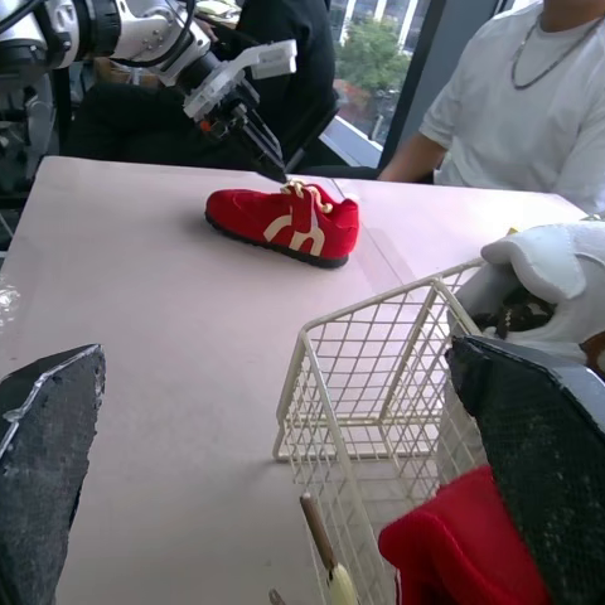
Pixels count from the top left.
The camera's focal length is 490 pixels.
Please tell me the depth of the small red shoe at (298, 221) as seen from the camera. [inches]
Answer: The small red shoe at (298, 221) sits about 19 inches away.
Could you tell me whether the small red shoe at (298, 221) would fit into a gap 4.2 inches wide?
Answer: yes
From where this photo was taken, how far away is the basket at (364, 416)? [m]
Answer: Looks like 0.34 metres.
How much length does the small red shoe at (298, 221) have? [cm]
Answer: Probably 15 centimetres.
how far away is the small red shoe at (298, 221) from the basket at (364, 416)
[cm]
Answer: That's roughly 22 centimetres.
